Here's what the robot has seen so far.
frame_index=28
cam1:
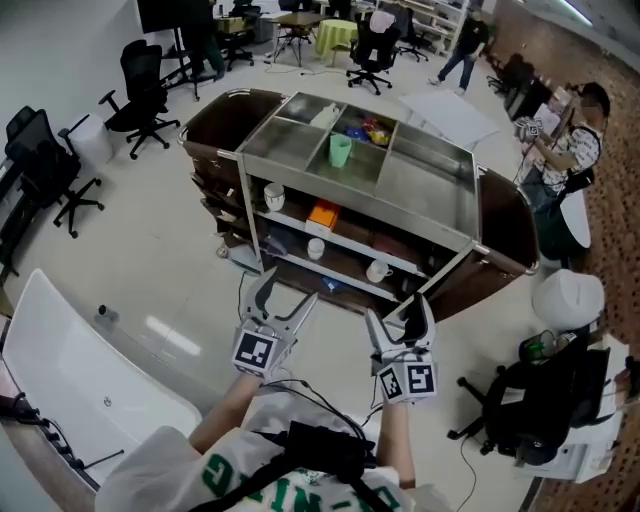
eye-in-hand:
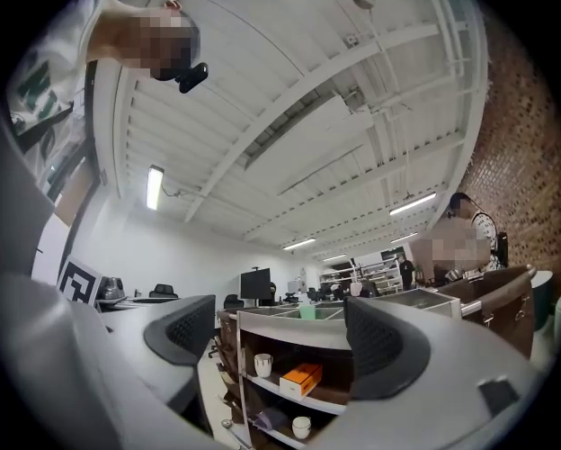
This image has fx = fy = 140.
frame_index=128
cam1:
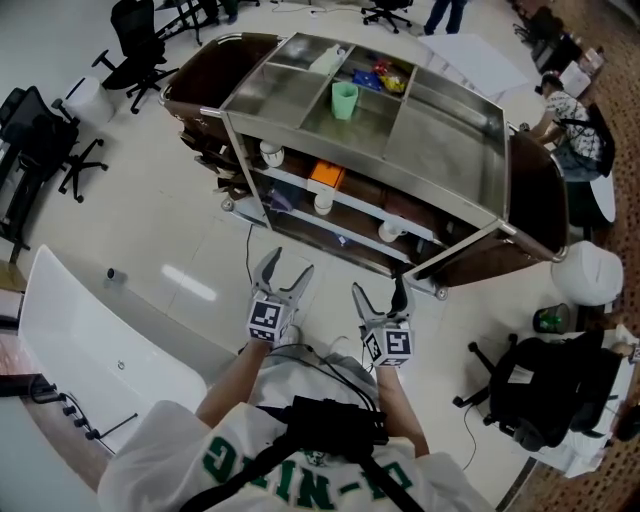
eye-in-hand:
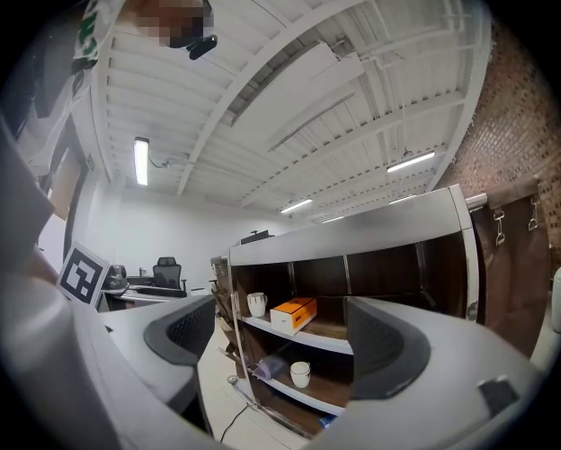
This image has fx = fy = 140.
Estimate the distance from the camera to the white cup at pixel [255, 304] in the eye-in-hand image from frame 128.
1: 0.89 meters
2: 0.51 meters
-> 2
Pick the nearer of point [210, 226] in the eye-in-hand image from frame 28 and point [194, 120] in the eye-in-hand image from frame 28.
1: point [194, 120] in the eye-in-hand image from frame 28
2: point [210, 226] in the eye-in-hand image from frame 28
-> 1
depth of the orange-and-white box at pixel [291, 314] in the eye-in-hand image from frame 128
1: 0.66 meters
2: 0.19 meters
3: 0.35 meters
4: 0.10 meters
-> 3
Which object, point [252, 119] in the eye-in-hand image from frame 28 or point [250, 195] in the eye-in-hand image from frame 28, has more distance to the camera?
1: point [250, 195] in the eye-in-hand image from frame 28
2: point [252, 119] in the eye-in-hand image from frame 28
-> 1
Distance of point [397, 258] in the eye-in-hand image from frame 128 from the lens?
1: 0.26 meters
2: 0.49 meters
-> 2
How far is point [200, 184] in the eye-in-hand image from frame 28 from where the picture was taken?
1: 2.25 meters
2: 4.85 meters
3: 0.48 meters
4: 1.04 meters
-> 1
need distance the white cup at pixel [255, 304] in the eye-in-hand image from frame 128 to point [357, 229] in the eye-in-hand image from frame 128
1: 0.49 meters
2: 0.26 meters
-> 1
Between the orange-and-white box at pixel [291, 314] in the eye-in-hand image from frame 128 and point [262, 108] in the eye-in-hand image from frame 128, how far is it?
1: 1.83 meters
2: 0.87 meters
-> 1
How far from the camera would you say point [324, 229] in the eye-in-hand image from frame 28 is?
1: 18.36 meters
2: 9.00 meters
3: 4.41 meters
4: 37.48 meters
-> 3
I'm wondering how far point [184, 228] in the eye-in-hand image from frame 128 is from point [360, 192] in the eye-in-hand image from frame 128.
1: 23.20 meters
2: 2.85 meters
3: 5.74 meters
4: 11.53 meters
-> 3
